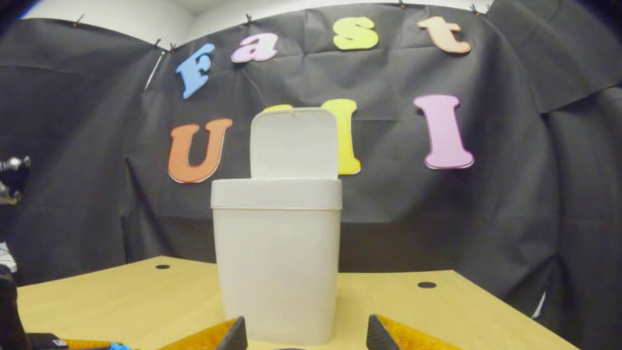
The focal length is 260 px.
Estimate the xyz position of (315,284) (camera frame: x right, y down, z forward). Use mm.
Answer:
(7, 181, 331)

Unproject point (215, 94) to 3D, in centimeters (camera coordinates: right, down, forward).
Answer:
(-42.2, -42.7, 101.7)

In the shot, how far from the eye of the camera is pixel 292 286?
32.7 centimetres

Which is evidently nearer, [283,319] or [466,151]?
[283,319]

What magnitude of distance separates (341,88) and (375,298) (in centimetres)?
79.3

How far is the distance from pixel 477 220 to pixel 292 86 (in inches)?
33.76

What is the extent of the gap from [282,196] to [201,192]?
686mm

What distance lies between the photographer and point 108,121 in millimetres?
926

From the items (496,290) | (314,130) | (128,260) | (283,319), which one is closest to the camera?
(283,319)

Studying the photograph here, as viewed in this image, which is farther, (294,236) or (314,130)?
(314,130)

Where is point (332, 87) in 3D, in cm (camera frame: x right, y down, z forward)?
(8.0, -37.8, 89.0)

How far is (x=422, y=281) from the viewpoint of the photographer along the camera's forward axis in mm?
611

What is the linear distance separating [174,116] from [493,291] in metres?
1.567

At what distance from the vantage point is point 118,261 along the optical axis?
0.867 meters

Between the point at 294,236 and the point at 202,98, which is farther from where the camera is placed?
the point at 202,98

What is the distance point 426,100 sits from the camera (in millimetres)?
759

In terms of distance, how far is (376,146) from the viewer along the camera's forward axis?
79.7cm

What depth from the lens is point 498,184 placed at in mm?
648

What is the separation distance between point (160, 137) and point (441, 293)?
1.295 meters

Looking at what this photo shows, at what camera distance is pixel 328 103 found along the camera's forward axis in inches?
34.41

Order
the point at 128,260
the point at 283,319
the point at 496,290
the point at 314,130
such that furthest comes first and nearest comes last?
the point at 128,260
the point at 496,290
the point at 314,130
the point at 283,319

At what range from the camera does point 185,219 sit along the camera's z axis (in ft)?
2.954

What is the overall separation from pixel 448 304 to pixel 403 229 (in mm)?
328
